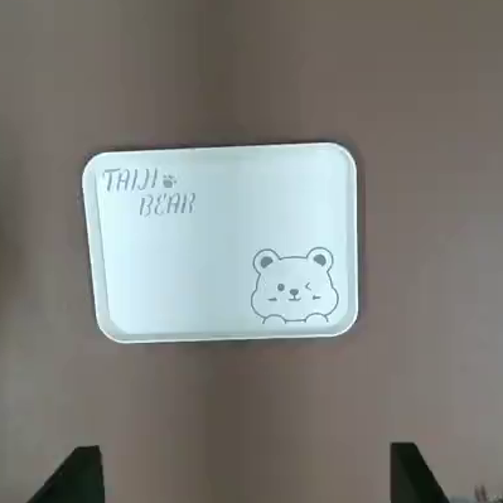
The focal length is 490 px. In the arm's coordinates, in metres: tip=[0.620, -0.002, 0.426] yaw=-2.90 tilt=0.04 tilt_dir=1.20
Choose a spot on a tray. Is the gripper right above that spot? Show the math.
Tray: at (218, 242)
Spot straight below the gripper: (280, 268)
Gap right in the image ≈ -0.072 m
Gap up in the image ≈ 0.031 m
Image right, in the arm's axes = (cos(yaw), sin(yaw)) = (cos(-2.90), sin(-2.90)) = (-0.971, -0.239)
Image up, in the arm's axes = (-sin(yaw), cos(yaw)) = (0.239, -0.971)
Move = gap right · image right + gap up · image up = -0.072 · (-0.971, -0.239) + 0.031 · (0.239, -0.971) = (0.077, -0.013) m
Target = tip + move = (0.620, -0.002) + (0.077, -0.013) = (0.697, -0.015) m
Length of the move = √(0.077² + (-0.013)²) = 0.078 m
Lined up (within 0.02 m)? 0.078 ≥ 0.02, so no
